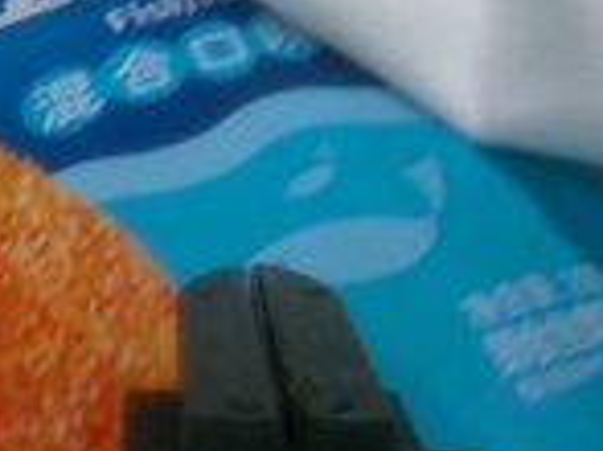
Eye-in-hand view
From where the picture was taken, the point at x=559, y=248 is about 156 millimetres away.
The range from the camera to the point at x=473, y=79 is 178 millimetres.
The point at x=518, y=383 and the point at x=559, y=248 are 31 millimetres apart.
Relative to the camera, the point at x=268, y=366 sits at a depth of 86 millimetres.
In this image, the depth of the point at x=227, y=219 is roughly 142 millimetres.
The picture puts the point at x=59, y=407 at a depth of 123 millimetres.
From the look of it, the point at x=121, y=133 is 152 millimetres from the camera.
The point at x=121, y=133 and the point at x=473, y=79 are 69 millimetres apart.
